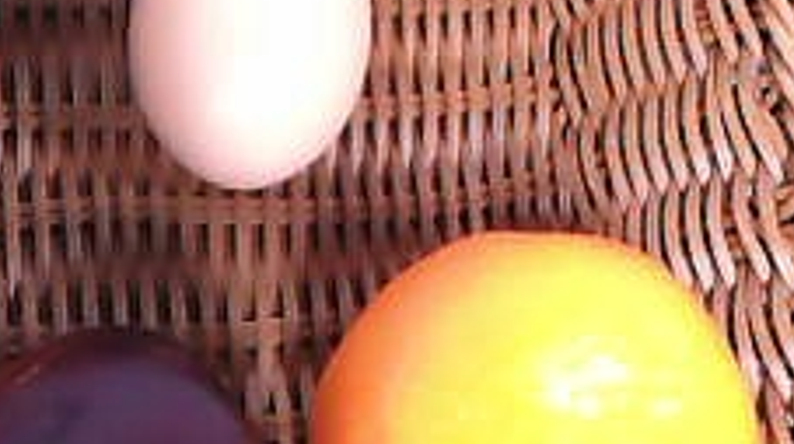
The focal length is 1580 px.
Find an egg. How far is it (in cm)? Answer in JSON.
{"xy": [253, 29], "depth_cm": 27.9}
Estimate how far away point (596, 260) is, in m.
0.273
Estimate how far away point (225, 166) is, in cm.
28.1
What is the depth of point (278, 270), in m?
0.309
